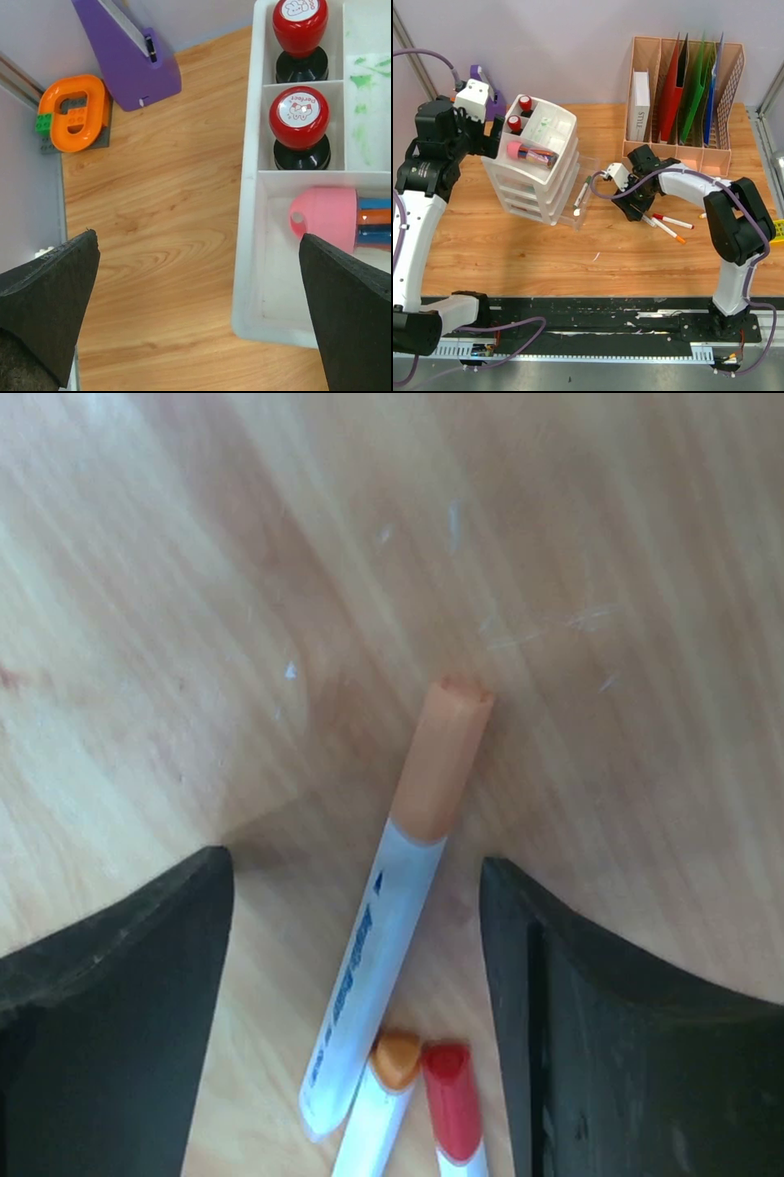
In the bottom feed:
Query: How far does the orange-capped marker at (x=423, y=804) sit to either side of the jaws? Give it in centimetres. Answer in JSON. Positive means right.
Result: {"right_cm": 1.4}
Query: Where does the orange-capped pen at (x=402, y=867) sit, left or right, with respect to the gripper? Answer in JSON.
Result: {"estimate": "right"}
